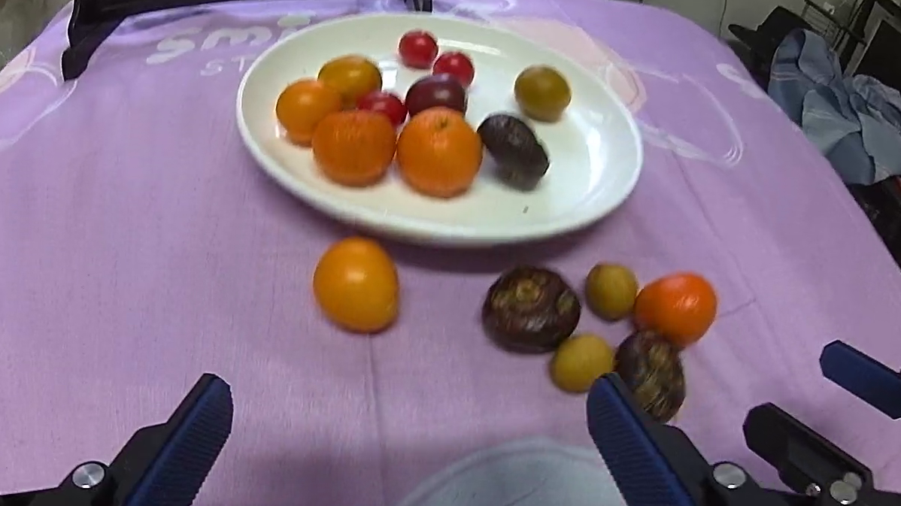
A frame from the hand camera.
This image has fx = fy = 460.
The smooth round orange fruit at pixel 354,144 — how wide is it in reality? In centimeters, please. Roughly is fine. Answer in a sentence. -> To fit around the smooth round orange fruit at pixel 354,144, the fingers should spread 4 cm.
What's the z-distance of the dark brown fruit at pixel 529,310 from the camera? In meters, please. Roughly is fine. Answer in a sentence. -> From where the picture was taken, the dark brown fruit at pixel 529,310 is about 0.19 m away.
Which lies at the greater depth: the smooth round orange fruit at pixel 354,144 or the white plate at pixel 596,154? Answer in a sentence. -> Ranking the smooth round orange fruit at pixel 354,144 and the white plate at pixel 596,154 by depth, the farther comes out as the white plate.
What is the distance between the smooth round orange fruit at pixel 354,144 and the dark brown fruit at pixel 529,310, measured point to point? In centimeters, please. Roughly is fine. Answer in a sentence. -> A straight line from the smooth round orange fruit at pixel 354,144 to the dark brown fruit at pixel 529,310 would be 12 cm long.
